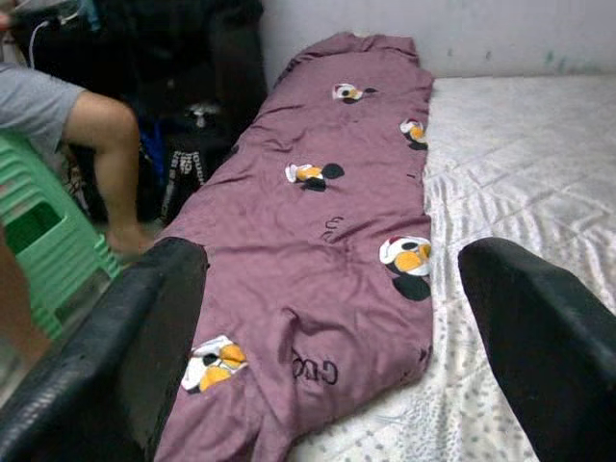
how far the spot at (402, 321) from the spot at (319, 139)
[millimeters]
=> roughly 600 millimeters
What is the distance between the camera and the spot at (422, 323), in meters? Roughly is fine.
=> 0.52 meters.
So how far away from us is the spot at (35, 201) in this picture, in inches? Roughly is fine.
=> Depth: 40 inches.
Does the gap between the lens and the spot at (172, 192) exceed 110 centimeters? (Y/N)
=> Y
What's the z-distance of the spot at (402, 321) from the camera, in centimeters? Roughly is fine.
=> Maybe 51 centimeters.
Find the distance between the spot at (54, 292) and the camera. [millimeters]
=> It's 1050 millimeters away.
